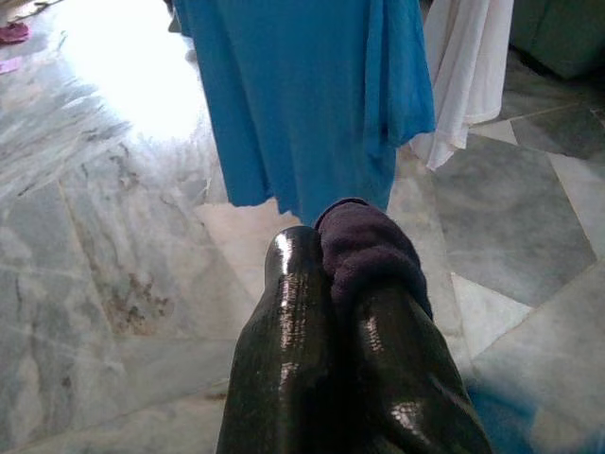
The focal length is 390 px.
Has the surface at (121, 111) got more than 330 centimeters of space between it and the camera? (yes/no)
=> No
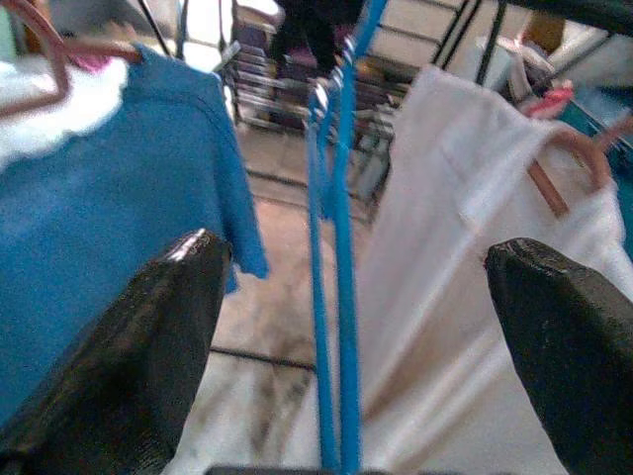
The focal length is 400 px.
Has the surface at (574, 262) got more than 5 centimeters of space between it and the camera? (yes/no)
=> Yes
